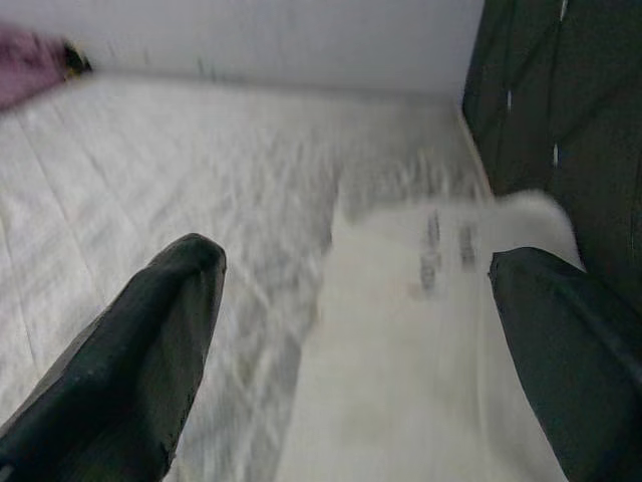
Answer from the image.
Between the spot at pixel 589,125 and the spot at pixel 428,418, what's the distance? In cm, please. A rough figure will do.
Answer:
44
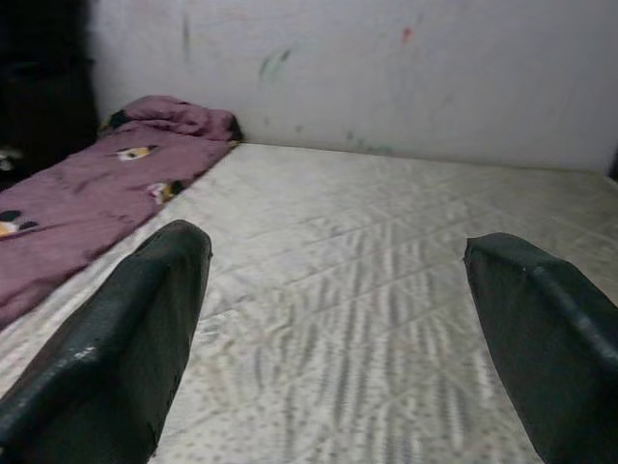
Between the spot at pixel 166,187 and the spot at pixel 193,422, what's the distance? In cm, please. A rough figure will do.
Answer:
69
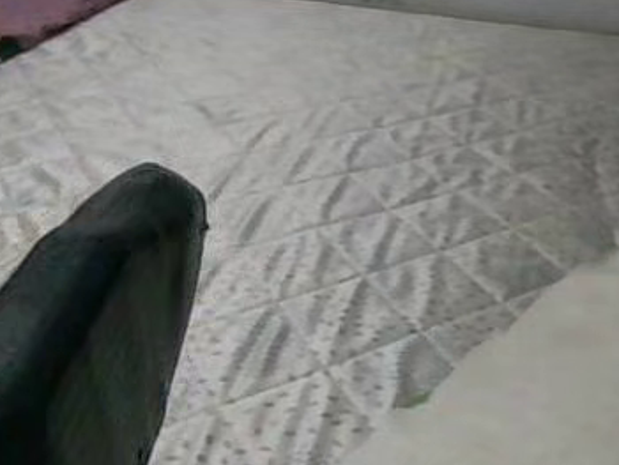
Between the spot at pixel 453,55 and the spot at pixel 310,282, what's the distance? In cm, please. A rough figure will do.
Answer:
68
